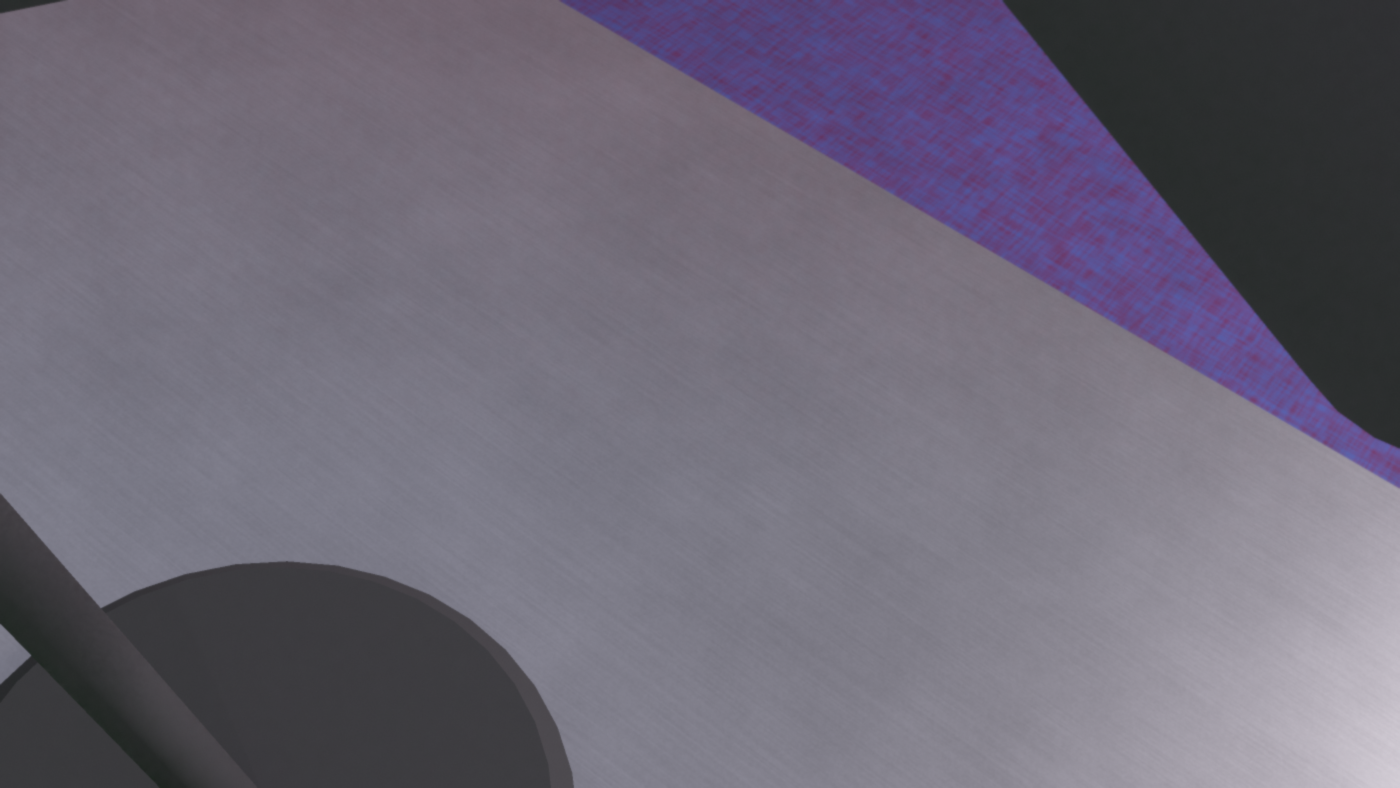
Input: What depth would a depth sensor at the camera report for pixel column 34, row 576? Tell me briefly.
Output: The depth is 9.3 inches.
Input: Is pixel column 1255, row 348 less than 100 inches out from the lens? Reply YES or NO.
Output: YES
Input: What distance separates pixel column 435, row 639 from the camera? Tell me briefly.
Output: Depth: 13.0 inches.
Input: For pixel column 172, row 429 and pixel column 1335, row 199, whose distance to the camera is larger? Tell me briefly.
Output: It's pixel column 172, row 429.
Input: Distance from camera: which is greater, pixel column 1050, row 49 or pixel column 40, row 417? Tell me briefly.
Output: Pixel column 40, row 417 is the more distant one.
